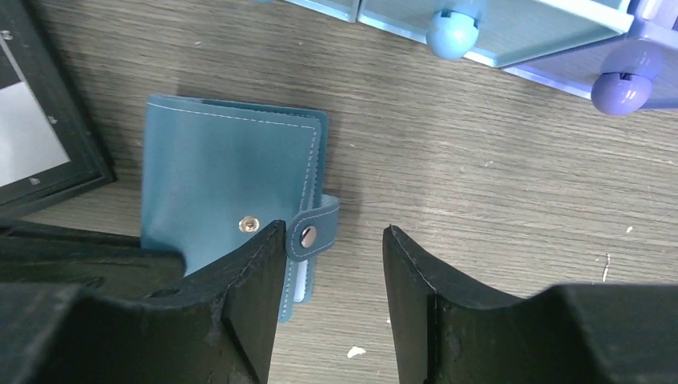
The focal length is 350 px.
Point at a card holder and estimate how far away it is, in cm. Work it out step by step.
Location: (233, 154)
Edge pixels: (142, 200), (337, 220)
Apparent size = sqrt((337 - 142)^2 + (220 - 200)^2) = 196 px
Actual size ≈ 8.4 cm
Distance from the camera = focal length * actual size / apparent size = 350 * 8.4 / 196 = 15.0 cm
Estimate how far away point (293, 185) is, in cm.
15.4
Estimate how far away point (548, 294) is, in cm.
3.9
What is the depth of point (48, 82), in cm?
14.2
